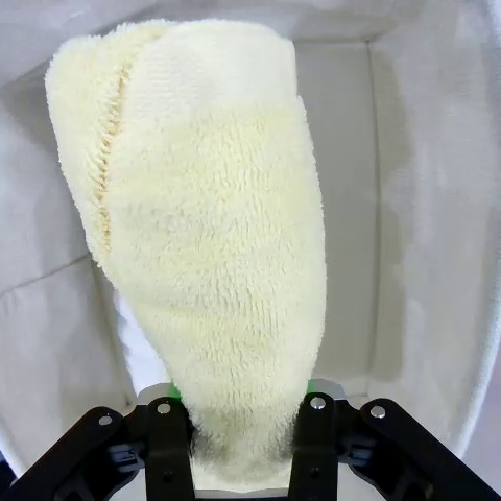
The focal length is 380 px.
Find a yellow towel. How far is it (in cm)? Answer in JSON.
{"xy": [180, 119], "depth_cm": 8.4}
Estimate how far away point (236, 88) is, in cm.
8.5
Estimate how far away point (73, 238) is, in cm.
22.3
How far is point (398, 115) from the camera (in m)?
0.193
